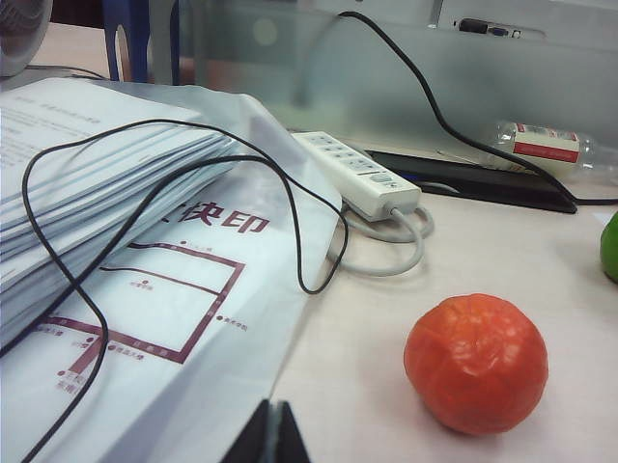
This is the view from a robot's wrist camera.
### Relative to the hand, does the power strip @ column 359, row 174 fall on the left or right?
right

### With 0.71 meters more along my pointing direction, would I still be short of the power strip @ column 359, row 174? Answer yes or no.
No.

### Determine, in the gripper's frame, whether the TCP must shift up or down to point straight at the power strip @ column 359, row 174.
Down.

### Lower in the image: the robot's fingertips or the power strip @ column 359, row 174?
The robot's fingertips.

